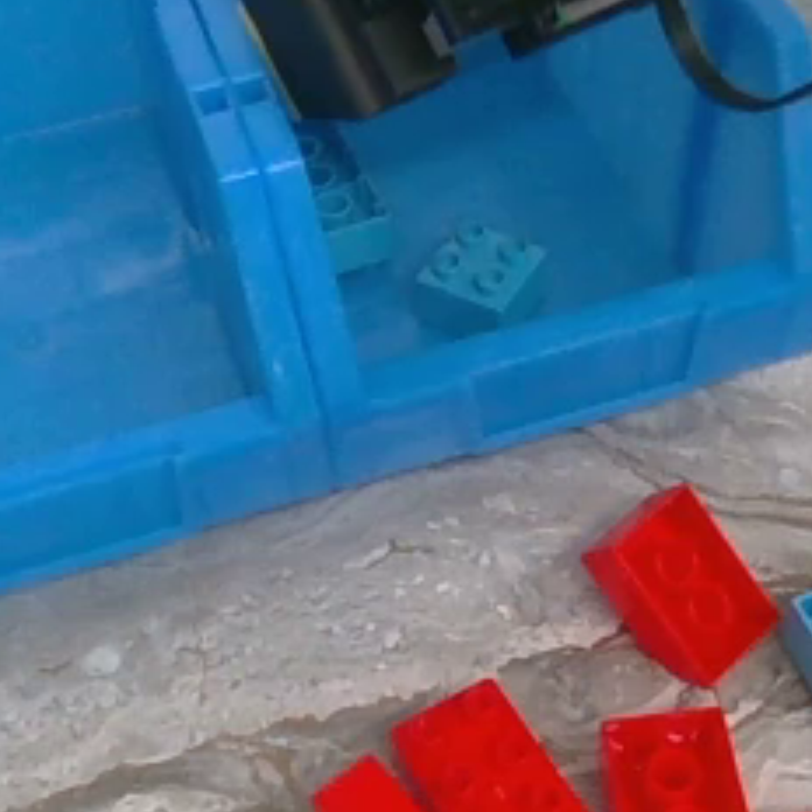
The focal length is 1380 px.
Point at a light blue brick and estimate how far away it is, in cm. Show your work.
Pixel: (477, 285)
Edges: (419, 276), (541, 285)
Apparent span = sqrt((541 - 419)**2 + (285 - 276)**2) = 122 px
True span ~ 4.0 cm
Distance = focal length * true span / apparent span = 1380 * 4.0 / 122 = 45.2 cm
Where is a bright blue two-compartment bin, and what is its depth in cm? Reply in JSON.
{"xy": [1, 320], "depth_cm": 46.5}
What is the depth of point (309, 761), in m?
0.372
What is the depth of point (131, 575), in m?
0.409
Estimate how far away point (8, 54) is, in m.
0.490
